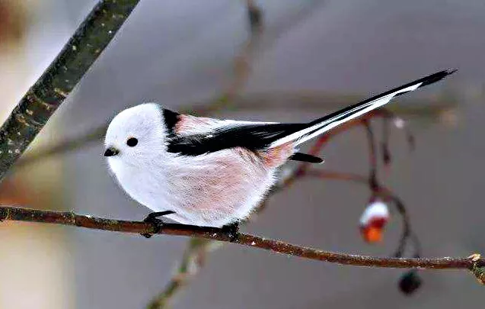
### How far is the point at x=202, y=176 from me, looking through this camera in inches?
13.8 inches

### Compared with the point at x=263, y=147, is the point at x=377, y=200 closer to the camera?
no

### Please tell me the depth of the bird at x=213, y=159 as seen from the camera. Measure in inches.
14.0 inches

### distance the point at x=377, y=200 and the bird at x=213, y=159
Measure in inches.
3.9 inches

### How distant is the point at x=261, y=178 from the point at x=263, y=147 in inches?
0.5 inches

